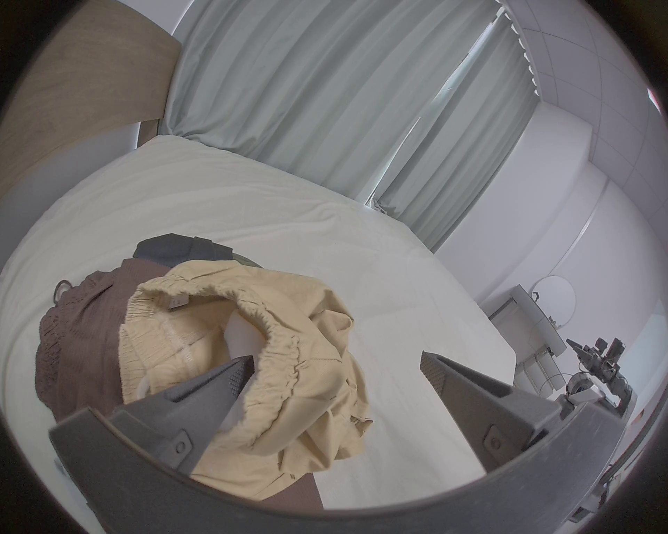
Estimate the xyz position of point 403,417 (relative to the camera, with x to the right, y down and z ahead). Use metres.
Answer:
(0.115, 0.249, 0.234)

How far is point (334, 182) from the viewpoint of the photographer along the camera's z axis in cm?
118.3

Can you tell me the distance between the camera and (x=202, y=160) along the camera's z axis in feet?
1.77

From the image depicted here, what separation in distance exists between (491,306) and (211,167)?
2.97 meters

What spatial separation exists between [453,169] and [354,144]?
1.07 meters

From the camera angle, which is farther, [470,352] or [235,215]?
[470,352]

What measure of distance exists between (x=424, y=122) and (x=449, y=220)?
120.3cm

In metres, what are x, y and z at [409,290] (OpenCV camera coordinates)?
(0.258, 0.078, 0.588)

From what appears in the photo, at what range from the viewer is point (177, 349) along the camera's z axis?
10.4 centimetres

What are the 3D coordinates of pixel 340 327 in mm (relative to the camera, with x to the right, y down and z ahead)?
(9, 86, 252)

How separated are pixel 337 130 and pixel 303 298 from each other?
110.6 cm

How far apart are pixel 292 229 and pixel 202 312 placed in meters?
0.36

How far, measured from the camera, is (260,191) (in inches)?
22.73

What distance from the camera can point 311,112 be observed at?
79.9 cm

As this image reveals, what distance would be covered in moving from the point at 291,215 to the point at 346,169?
802 millimetres

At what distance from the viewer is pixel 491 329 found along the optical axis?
0.82 m

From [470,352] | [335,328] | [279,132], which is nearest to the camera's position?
[335,328]

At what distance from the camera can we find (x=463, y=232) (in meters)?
1.89

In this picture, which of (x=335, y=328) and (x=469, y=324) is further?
(x=469, y=324)

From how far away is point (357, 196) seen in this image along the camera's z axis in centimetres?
131.3

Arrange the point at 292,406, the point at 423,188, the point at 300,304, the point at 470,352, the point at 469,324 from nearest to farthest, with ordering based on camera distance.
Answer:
the point at 292,406 < the point at 300,304 < the point at 470,352 < the point at 469,324 < the point at 423,188

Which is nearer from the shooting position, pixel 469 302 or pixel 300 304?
pixel 300 304

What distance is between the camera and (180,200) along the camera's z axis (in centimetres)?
32.3
